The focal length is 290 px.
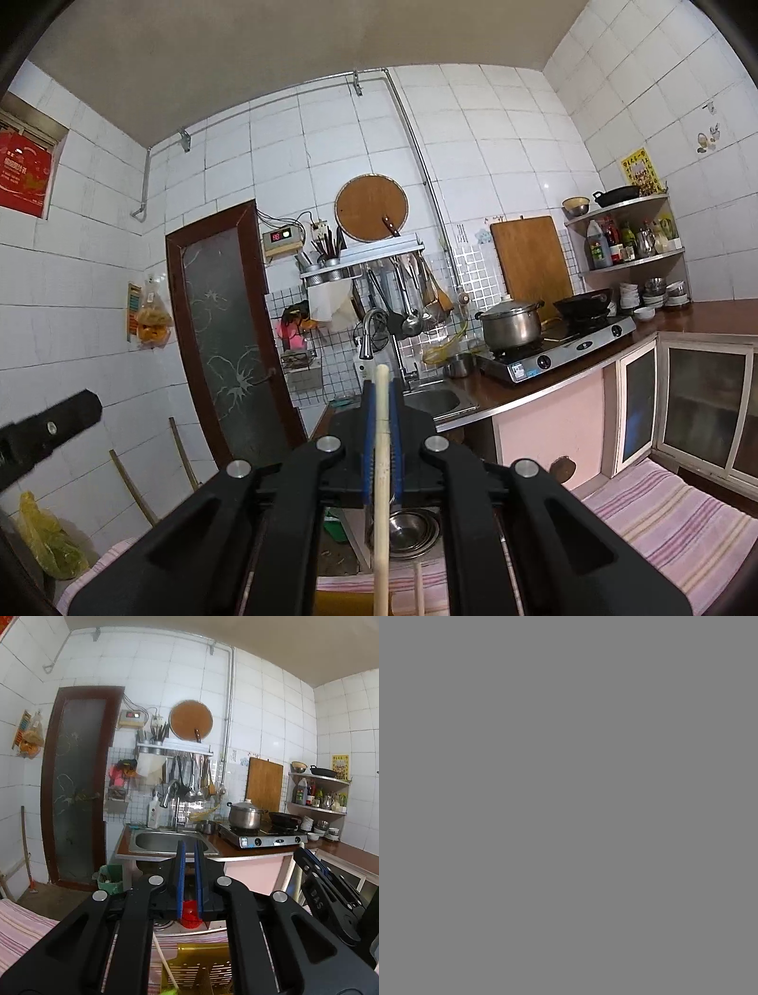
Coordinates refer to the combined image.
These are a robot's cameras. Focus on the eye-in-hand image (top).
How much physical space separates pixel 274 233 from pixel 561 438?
1620 mm

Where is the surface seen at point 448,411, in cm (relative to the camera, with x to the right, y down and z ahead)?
(22.9, 33.6, 91.9)

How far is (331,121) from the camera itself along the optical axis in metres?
1.451

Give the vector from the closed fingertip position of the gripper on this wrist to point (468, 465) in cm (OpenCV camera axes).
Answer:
(2.4, 0.7, -5.8)

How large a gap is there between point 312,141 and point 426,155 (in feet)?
2.160

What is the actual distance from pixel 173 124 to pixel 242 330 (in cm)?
152.1

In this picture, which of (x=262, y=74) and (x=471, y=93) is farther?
(x=471, y=93)

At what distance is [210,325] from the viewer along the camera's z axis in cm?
143.2

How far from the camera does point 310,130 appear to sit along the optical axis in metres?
1.447

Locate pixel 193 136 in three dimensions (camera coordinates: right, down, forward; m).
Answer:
(-1.279, -1.195, 1.431)

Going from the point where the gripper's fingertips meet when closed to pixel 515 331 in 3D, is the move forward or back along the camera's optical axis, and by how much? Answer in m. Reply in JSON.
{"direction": "forward", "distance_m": 0.893}

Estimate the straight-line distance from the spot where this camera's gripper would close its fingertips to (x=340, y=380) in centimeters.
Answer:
132.7

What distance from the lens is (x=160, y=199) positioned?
1419mm

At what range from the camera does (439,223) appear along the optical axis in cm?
143.9

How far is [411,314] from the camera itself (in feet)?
4.297

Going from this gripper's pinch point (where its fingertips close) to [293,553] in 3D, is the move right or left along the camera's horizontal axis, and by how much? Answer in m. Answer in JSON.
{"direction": "left", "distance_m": 0.019}

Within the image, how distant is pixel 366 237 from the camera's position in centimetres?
141.6

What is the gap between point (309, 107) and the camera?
145.2 centimetres

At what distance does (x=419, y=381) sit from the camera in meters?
1.321

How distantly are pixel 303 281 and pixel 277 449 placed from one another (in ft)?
3.086

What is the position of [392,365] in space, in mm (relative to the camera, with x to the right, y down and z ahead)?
(63, 248, 1350)

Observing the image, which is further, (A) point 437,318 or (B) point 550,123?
(B) point 550,123

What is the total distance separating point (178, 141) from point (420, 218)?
1777 mm

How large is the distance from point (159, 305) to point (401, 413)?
5.853 ft
